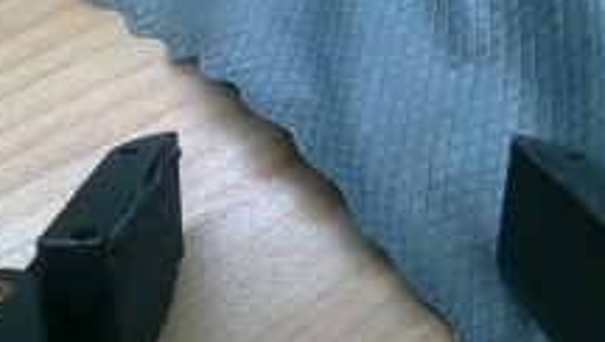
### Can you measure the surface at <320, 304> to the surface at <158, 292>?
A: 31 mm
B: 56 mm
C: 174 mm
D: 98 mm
A: 31 mm

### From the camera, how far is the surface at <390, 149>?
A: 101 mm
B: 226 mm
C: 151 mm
A: 101 mm

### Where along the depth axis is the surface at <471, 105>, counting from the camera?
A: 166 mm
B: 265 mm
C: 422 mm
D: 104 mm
D: 104 mm

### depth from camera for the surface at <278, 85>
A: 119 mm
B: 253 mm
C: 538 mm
A: 119 mm

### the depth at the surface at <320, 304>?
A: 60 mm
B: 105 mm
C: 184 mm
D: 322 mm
B: 105 mm

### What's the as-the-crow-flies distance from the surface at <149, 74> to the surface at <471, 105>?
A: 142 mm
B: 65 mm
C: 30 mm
B: 65 mm

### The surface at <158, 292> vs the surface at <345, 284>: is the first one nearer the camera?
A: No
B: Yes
B: Yes

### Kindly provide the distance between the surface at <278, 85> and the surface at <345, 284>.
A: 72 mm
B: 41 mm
B: 41 mm

